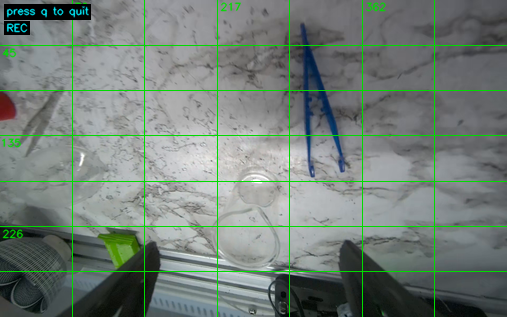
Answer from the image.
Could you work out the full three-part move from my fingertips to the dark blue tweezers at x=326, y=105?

The move is 6.0 centimetres to the right, 5.8 centimetres up and 6.7 centimetres forward.

